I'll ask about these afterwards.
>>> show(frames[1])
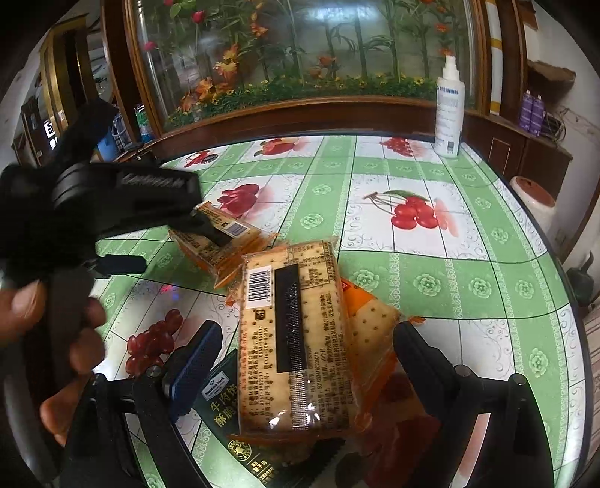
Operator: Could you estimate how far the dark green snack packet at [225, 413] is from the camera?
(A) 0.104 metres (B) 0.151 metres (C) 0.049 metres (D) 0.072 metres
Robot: A
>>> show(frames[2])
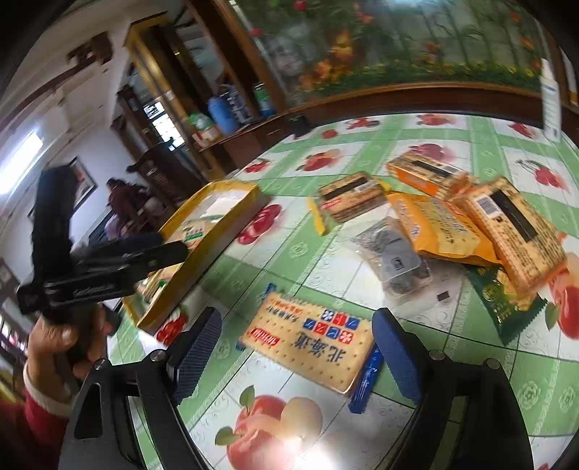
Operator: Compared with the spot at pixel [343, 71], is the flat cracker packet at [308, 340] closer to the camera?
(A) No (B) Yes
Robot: B
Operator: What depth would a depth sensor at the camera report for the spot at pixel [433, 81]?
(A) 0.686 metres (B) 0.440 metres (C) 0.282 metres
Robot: A
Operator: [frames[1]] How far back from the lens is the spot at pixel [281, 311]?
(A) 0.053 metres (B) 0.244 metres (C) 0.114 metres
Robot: C
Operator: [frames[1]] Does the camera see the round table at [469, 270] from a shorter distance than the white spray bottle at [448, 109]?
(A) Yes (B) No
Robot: A
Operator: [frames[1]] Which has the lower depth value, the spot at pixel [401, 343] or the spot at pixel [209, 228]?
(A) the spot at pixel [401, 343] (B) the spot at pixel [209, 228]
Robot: A
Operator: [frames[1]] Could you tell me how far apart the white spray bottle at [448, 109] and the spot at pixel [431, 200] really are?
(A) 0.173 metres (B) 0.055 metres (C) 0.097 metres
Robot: A
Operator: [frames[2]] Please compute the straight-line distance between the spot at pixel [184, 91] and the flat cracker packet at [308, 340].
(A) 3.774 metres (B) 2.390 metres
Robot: B
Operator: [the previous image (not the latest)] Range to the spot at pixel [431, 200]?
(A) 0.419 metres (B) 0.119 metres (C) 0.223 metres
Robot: C
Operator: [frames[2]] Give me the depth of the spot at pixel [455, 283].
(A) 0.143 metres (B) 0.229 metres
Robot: A
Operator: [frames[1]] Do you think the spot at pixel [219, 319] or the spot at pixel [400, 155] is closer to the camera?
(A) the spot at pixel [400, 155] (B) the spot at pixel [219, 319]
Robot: B
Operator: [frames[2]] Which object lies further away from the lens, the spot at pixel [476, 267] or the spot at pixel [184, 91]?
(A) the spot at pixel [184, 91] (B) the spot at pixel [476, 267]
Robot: A
